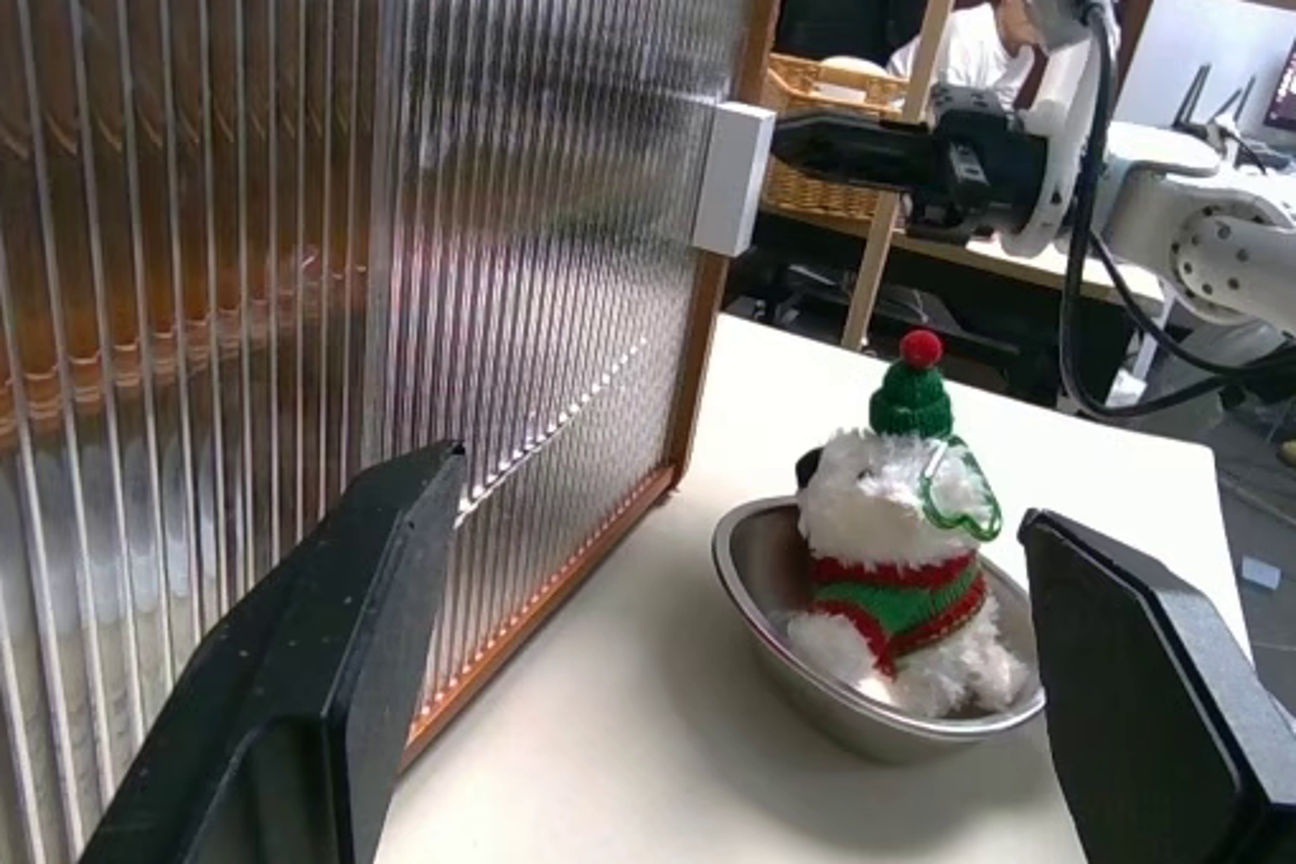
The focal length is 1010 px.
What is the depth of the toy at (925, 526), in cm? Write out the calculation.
Physical size ≈ 6.9 cm
Opposite edges: (809, 547), (999, 513)
Size in pixels = √((999 - 809)² + (547 - 513)²) = 193 px
Depth = focal length · physical size / size in pixels = 1010 · 6.9 / 193 = 36.1 cm
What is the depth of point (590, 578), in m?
0.41
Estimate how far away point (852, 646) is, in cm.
35.5
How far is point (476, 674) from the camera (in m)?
0.33
